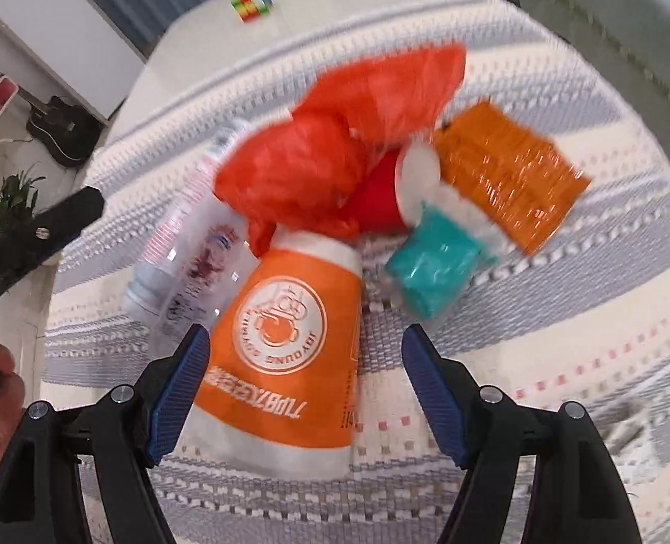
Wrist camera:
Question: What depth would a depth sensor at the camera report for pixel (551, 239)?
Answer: 0.159 m

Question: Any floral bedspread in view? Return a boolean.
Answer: false

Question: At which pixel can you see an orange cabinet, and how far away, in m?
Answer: I'd need a view that shows the orange cabinet, and this one doesn't.

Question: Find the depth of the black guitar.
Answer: 1.195 m

